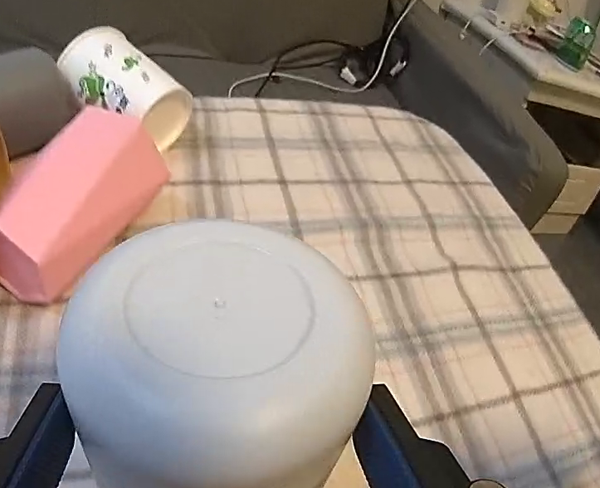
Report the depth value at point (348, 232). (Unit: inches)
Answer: Approx. 12.7 in
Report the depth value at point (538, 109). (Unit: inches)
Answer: Approx. 40.5 in
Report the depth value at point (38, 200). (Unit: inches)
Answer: Approx. 8.2 in
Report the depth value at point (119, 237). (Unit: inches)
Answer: Approx. 10.6 in
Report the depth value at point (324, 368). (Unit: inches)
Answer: Approx. 3.7 in
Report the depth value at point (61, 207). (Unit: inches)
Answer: Approx. 8.3 in
